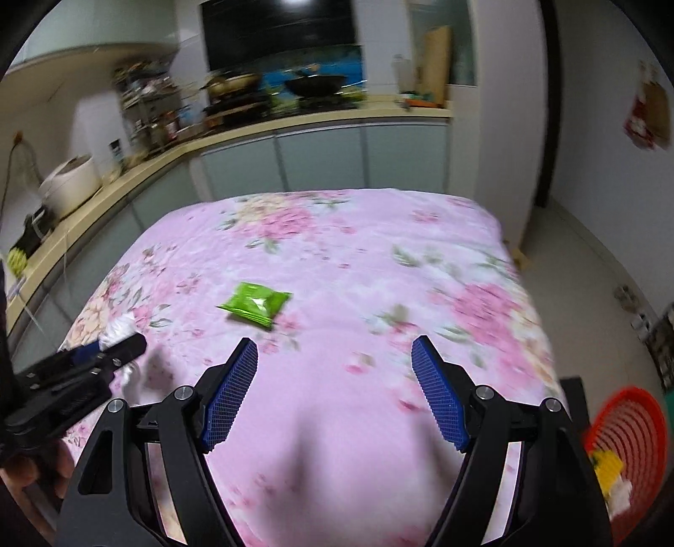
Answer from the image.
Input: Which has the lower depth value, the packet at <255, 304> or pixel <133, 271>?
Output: The packet at <255, 304>
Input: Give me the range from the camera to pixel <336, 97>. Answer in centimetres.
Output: Roughly 108.7 centimetres
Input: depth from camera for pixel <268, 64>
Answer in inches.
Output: Roughly 43.6 inches
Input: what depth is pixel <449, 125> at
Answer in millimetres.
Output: Roughly 903 millimetres
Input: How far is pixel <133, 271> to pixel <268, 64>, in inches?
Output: Roughly 57.3 inches
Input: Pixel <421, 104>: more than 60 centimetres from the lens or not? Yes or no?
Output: Yes
